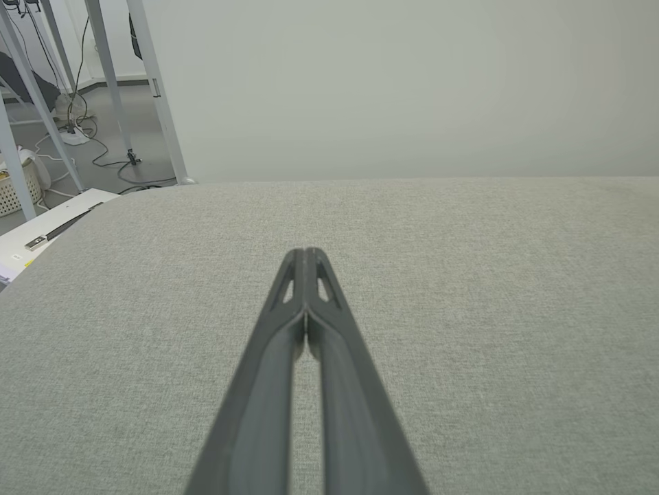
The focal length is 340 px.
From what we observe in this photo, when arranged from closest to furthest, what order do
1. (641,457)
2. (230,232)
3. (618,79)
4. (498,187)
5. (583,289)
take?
(641,457) → (583,289) → (230,232) → (498,187) → (618,79)

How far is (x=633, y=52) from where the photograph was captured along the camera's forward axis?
512 millimetres

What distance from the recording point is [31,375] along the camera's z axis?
0.704 ft

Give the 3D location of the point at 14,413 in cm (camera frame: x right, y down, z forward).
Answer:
(-20.4, 10.9, 19.3)

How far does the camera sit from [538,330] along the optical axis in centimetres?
24.5

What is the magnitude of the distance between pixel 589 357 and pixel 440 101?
428 mm

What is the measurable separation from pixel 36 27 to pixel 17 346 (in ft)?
7.254

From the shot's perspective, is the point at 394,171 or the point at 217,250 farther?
the point at 394,171

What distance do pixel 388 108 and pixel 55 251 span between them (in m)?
0.499

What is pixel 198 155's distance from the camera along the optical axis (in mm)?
639

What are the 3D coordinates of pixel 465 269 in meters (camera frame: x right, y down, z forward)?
(0.113, 0.018, 0.292)

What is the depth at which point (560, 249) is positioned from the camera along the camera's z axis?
12.31 inches

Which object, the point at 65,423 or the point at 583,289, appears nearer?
the point at 65,423

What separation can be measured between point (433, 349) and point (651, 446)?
0.121 m

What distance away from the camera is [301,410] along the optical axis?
20.0 cm

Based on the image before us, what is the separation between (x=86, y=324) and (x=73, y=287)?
0.060 meters

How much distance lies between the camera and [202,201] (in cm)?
39.5

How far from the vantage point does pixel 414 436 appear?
0.190 metres

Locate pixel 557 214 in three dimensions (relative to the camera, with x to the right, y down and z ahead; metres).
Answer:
(0.231, -0.034, 0.361)

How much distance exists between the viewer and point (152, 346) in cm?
23.2

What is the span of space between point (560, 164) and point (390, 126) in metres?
0.313

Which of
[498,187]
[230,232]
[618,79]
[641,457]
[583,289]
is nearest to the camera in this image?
[641,457]

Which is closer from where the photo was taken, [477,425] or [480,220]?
[477,425]
